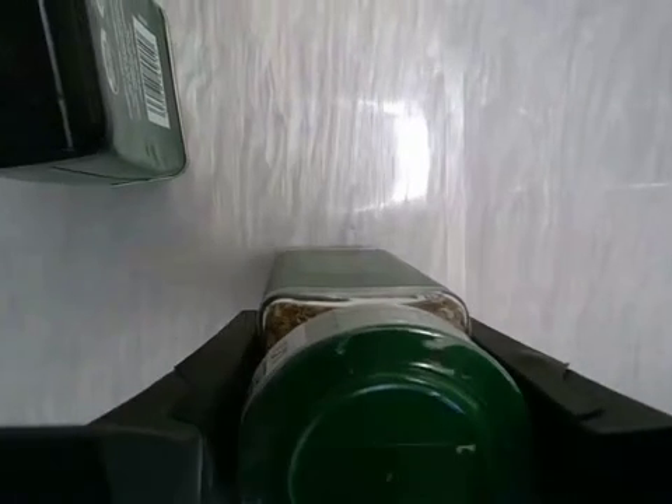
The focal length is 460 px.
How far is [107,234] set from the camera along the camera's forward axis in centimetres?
15.0

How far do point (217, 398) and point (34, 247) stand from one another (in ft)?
0.394

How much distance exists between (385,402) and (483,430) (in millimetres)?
15

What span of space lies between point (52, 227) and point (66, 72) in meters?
0.096

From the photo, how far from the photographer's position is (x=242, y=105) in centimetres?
15.0

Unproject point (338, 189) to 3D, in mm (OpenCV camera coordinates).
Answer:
(0, -22, 159)

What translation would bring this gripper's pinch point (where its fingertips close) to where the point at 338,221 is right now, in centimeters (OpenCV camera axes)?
(-0.4, -3.0, 5.1)

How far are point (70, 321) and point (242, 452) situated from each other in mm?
119

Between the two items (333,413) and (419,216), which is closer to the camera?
(333,413)

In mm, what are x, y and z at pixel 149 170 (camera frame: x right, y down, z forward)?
(-46, -20, 109)

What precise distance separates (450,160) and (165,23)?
0.105 meters

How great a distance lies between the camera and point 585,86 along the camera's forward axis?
0.546 ft

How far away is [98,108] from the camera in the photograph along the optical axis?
0.243 feet

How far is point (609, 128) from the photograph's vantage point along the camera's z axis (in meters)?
0.170

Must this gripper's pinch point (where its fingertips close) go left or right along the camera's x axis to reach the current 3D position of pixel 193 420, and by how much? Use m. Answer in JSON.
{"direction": "left", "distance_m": 0.023}

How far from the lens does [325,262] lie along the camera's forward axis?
0.124 meters

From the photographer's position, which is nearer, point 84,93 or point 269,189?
point 84,93

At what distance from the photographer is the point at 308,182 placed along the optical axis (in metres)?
0.157

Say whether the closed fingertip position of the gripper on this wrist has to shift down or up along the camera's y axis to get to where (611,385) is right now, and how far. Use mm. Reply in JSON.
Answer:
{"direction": "down", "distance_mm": 34}

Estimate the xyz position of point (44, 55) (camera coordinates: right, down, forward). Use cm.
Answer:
(-4.6, -3.1, 6.9)

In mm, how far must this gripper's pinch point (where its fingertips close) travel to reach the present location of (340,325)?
41

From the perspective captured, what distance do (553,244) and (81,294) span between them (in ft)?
0.563

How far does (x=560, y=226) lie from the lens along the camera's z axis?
17.3cm

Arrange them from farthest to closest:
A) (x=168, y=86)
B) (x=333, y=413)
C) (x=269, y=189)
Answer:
1. (x=269, y=189)
2. (x=168, y=86)
3. (x=333, y=413)

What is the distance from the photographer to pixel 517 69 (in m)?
0.162

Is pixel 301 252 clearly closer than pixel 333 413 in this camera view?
No

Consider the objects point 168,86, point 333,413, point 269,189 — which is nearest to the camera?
point 333,413
